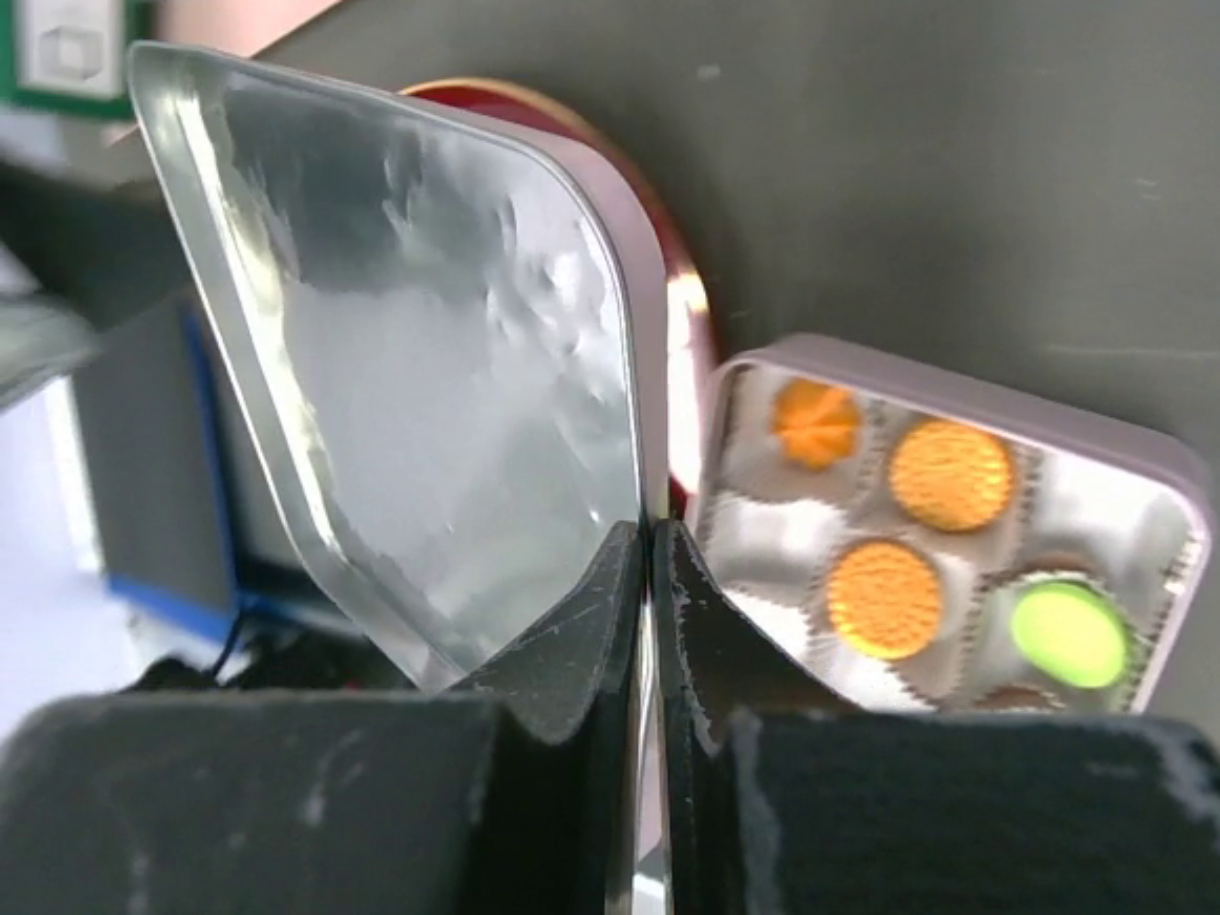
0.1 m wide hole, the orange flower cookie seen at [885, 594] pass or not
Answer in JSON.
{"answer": true}
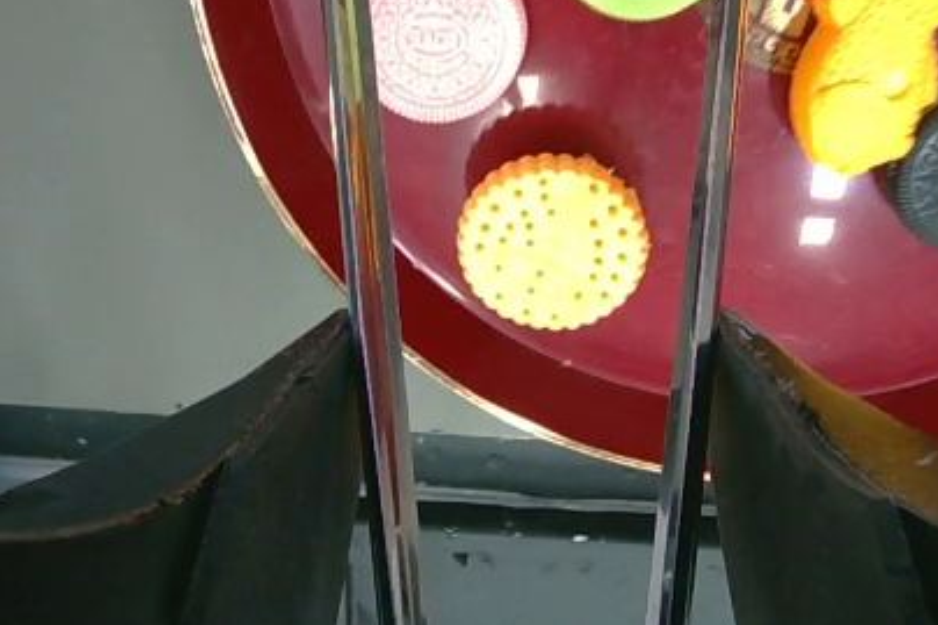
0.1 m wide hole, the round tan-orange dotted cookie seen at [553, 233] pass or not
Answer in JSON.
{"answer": true}
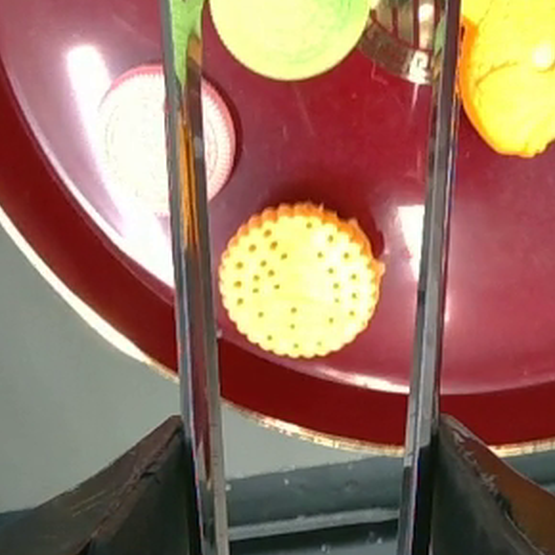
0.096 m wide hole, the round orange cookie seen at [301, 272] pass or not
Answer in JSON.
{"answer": true}
